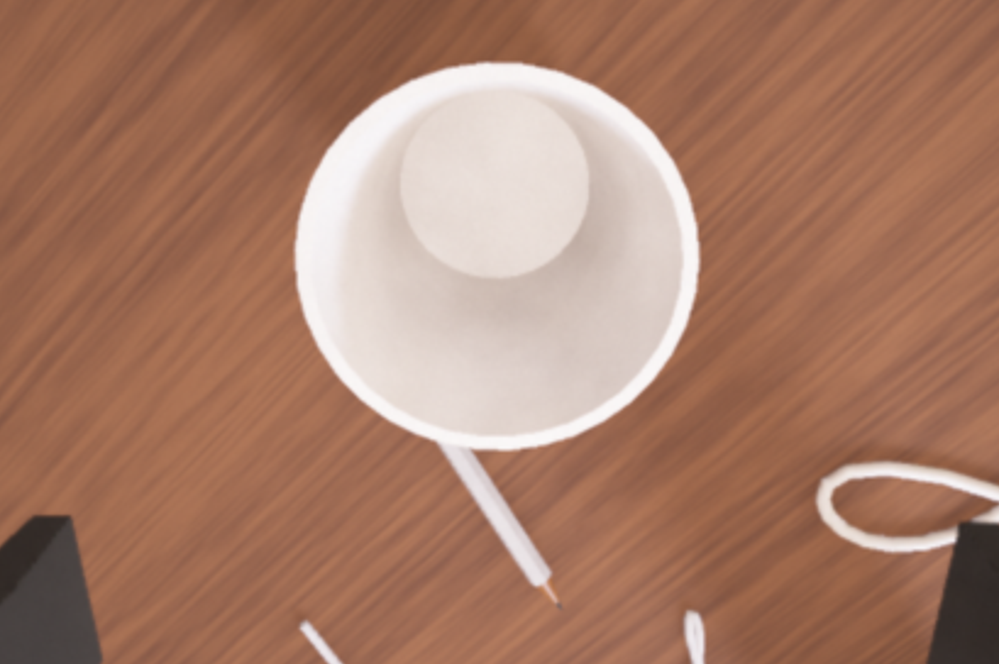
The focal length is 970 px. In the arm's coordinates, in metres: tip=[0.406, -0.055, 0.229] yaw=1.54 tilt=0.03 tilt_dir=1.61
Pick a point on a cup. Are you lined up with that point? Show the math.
Cup: at (497, 257)
Going straight down, the gripper lands at: (498, 219)
Gap right in the picture ≈ -0.001 m
Gap up in the picture ≈ -0.011 m
Picture right, in the arm's axes = (cos(yaw), sin(yaw)) = (cos(1.54), sin(1.54)) = (0.031, 1.000)
Picture up, in the arm's axes = (-sin(yaw), cos(yaw)) = (-1.000, 0.031)
Move = gap right · picture right + gap up · picture up = -0.001 · (0.031, 1.000) + (-0.011) · (-1.000, 0.031) = (0.011, -0.001) m
New position = tip + move = (0.406, -0.055) + (0.011, -0.001) = (0.417, -0.056) m
Distance to move = √(0.011² + (-0.001)²) = 0.011 m
Lined up (within 0.02 m)? 0.011 < 0.02, so yes
